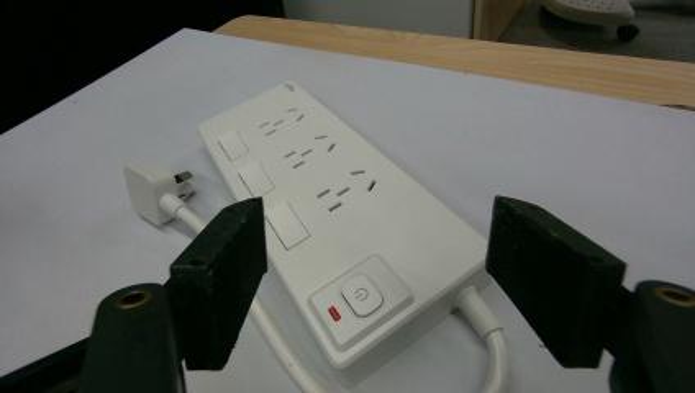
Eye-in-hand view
### Say which is nearer to the lens: the round power button at (361, 295) or the surface at (610, 221).
round power button at (361, 295)

### Guess how far the small red indicator at (333, 311) is from the lens. Report lengths in mm. Number only.
146

### Is the surface at (523, 280) at less than 50mm from the camera? (yes/no)
No

### How far apart, point to point, are the surface at (426, 300) and the small red indicator at (333, 311) (mm)? Number only.
38

### Work out how far the surface at (502, 336) is from the camera's viewpoint. Report lengths in mm. Number only.
144

### What distance separates the surface at (20, 169) from the camera (mm)? Number only.
325

### Compute the norm of the vector from the surface at (523, 280) to the round power button at (361, 295). Report lengths in mm. Number only.
75

### How much distance separates the camera from the surface at (426, 300) (mm)? Number only.
145

